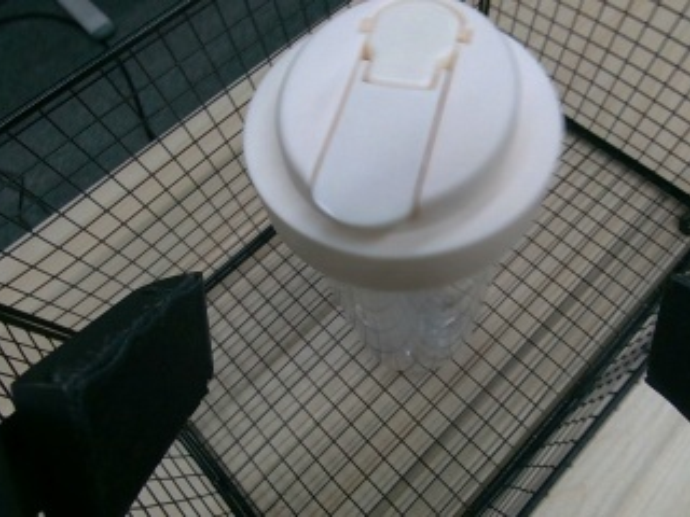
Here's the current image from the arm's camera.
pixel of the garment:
Can't see any garment.
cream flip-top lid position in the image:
402,138
